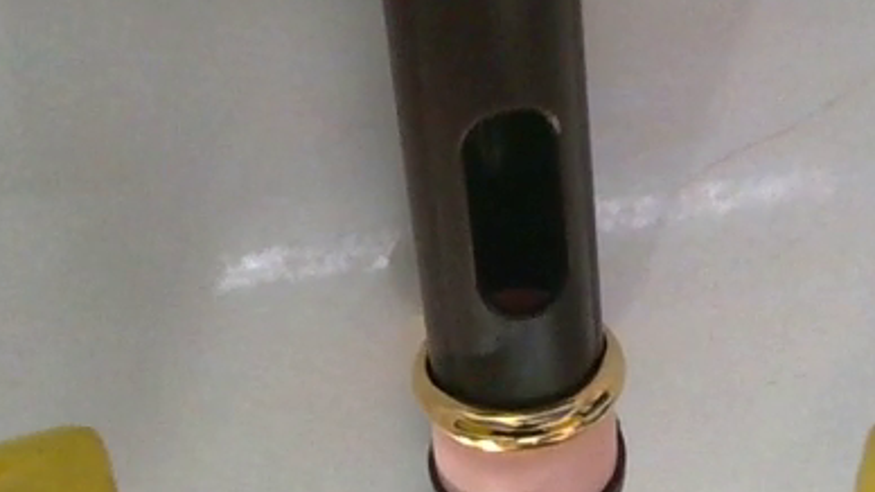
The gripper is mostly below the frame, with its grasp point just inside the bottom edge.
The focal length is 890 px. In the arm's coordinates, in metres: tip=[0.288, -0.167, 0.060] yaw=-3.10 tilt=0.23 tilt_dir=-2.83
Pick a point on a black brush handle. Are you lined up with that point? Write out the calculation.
Black brush handle: at (481, 53)
Going straight down, the gripper lands at: (452, 373)
Offset right in the image ≈ 0.005 m
Offset up in the image ≈ 0.041 m
Image right, in the arm's axes = (cos(yaw), sin(yaw)) = (cos(-3.10), sin(-3.10)) = (-0.999, -0.042)
Image up, in the arm's axes = (-sin(yaw), cos(yaw)) = (0.042, -0.999)
Move = offset right × image right + offset up × image up = 0.005 × (-0.999, -0.042) + 0.041 × (0.042, -0.999) = (-0.003, -0.041) m
Goal = tip + move = (0.288, -0.167) + (-0.003, -0.041) = (0.285, -0.208) m
Distance to move = √((-0.003)² + (-0.041)²) = 0.041 m
Lined up (within 0.02 m)? 0.041 ≥ 0.02, so no
